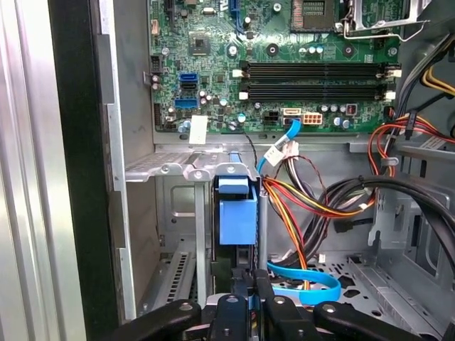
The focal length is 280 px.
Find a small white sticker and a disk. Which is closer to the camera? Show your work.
Small white sticker: at (198, 128), depth: about 22.8 cm
Disk: at (236, 214), depth: about 15.8 cm
Compare the depths: 15.8 < 22.8
Closer: disk
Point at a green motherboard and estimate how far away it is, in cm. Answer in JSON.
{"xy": [285, 43], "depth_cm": 27.2}
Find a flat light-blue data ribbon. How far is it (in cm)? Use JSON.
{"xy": [326, 295], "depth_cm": 16.3}
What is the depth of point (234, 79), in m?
0.277
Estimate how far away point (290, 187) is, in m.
0.245
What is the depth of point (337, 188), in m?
0.268
